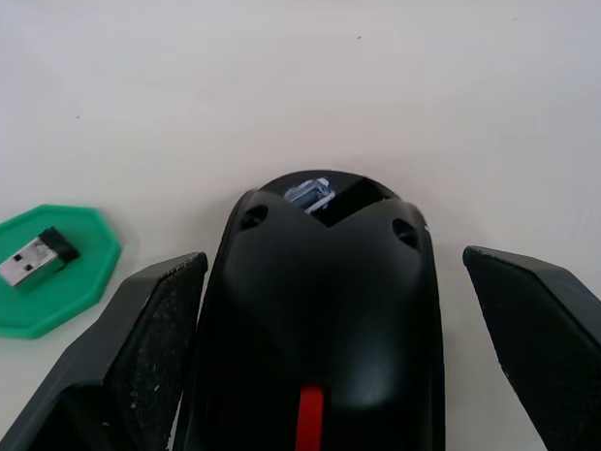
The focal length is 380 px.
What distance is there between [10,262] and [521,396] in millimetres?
147

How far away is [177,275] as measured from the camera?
0.084 meters

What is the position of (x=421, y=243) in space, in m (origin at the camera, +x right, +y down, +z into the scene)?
(0.032, 0.005, 0.101)

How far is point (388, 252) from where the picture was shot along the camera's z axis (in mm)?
98

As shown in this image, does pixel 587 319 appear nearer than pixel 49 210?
Yes

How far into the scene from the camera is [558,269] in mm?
75

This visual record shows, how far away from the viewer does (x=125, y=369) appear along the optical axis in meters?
0.058

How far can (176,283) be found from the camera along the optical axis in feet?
0.269

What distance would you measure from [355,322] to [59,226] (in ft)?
0.371

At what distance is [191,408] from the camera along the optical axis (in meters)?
0.076

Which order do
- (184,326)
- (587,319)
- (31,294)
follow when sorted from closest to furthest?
(587,319) < (184,326) < (31,294)

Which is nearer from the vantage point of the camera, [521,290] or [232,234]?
[521,290]

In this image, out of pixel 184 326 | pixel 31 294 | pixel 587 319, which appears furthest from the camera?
pixel 31 294

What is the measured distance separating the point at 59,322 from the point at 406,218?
10.8 centimetres

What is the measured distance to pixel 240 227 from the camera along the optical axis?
0.341ft

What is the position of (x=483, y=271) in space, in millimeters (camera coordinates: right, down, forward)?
(44, 11, 92)

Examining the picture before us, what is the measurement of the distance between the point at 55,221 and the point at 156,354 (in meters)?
0.097

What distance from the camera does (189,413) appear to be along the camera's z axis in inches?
2.98

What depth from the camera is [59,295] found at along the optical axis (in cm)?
12.0

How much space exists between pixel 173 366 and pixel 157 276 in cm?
1.8

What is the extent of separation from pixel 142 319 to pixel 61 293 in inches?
2.92

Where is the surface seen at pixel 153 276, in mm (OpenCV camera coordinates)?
(-30, 10, 77)

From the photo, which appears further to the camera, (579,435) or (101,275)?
(101,275)
